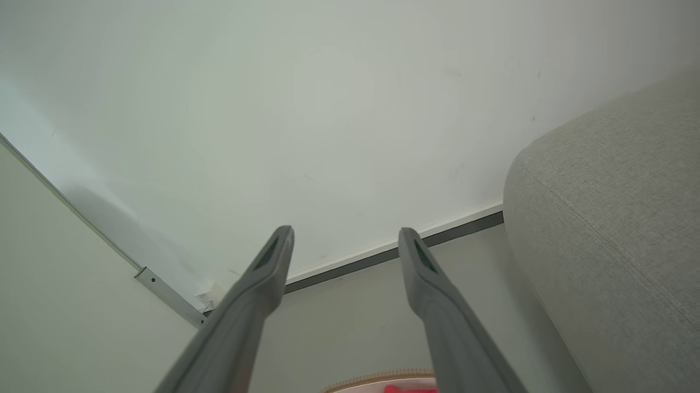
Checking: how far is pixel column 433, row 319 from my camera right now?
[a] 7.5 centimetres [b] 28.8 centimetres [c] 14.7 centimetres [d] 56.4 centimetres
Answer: [a]
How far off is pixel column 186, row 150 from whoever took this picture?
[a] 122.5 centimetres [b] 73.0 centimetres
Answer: [b]
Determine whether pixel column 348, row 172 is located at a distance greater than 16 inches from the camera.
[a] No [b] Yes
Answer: [b]
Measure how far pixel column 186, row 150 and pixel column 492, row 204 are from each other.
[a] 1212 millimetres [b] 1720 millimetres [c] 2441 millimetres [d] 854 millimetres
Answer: [d]
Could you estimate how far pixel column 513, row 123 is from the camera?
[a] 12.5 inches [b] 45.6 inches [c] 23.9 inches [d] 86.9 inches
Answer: [c]
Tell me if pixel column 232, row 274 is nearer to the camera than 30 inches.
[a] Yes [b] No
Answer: [b]
